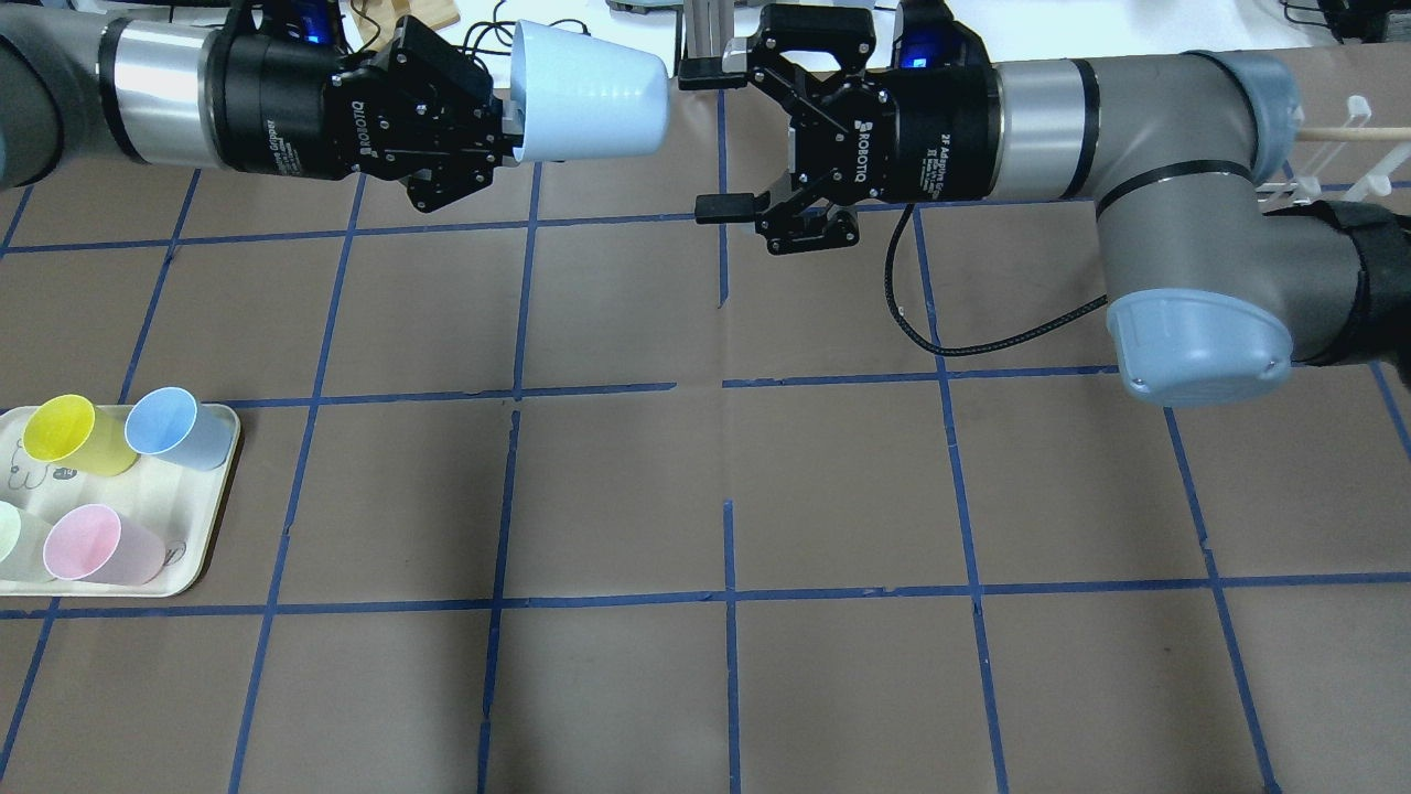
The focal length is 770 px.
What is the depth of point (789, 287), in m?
0.935
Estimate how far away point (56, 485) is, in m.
0.871
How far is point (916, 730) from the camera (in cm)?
72.2
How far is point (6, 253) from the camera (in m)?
1.029
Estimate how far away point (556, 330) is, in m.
0.926
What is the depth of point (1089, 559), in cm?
78.1
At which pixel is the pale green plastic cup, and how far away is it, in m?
(27, 561), 0.775 m
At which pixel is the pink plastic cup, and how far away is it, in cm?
(85, 542), 80.1 cm
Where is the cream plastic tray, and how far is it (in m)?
(175, 484), 0.867 m
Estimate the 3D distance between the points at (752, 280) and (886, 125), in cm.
52.5
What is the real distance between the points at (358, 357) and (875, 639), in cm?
67.2
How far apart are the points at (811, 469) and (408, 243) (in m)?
0.590
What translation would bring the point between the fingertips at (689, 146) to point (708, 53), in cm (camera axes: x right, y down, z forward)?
1.1, -3.5, -4.5
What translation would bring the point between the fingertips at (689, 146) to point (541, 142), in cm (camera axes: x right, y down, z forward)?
-8.1, 0.9, -3.3
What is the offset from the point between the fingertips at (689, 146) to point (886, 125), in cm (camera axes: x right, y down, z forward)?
10.8, 0.3, -4.4
